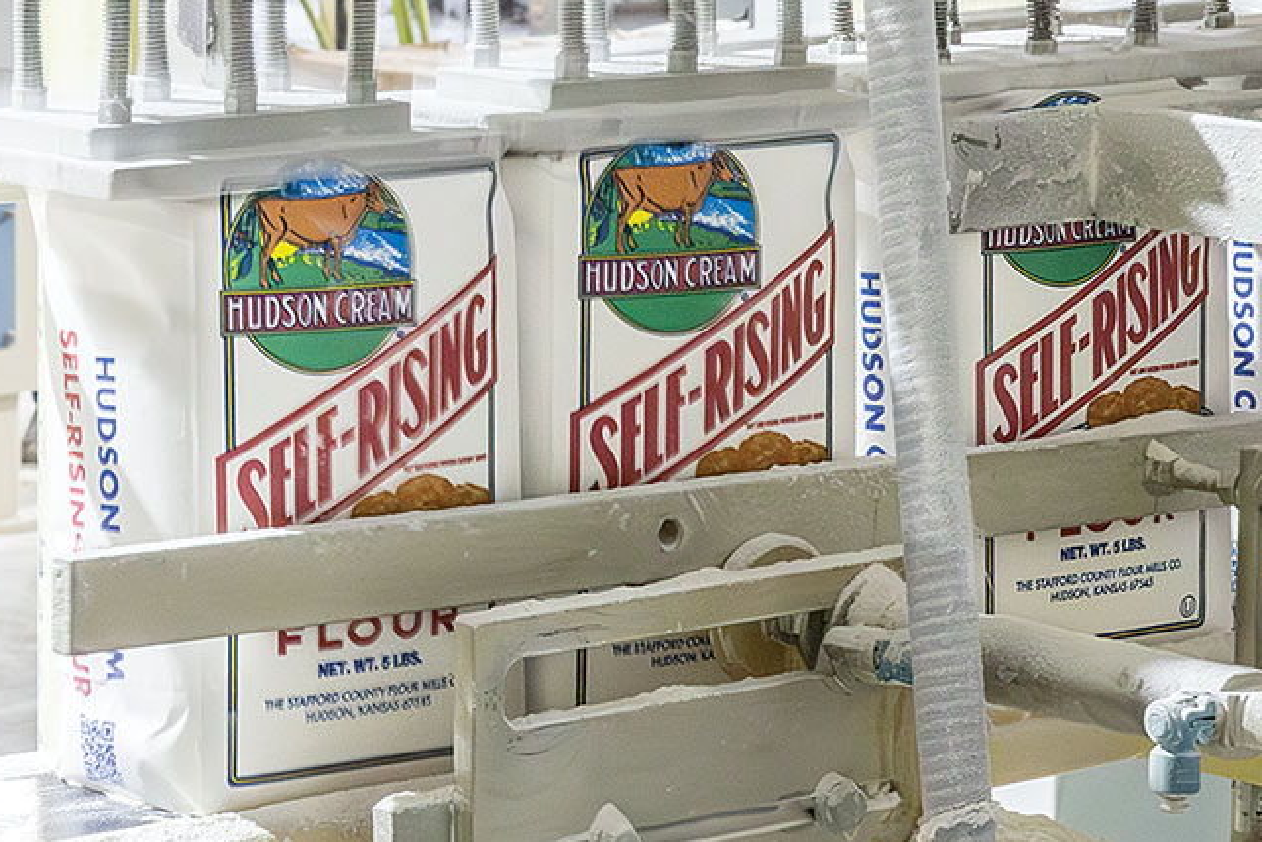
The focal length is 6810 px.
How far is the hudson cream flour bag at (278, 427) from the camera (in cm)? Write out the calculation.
Opposite edges: (270, 184), (270, 799)
True span ≈ 23.2 cm
Apparent span = 799 - 184 = 615 px
Depth = focal length × true span / apparent span = 6810 × 23.2 / 615 = 256.9 cm
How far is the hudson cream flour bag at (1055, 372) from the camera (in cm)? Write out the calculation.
Opposite edges: (856, 139), (1226, 626)
True span ≈ 24.9 cm
Apparent span = √((1226 - 856)² + (626 - 139)²) = 612 px
Depth = focal length × true span / apparent span = 6810 × 24.9 / 612 = 277.1 cm
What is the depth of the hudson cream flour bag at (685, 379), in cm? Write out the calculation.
Opposite edges: (677, 141), (710, 682)
True span ≈ 21.0 cm
Apparent span = √((710 - 677)² + (682 - 141)²) = 542 px
Depth = focal length × true span / apparent span = 6810 × 21.0 / 542 = 263.9 cm
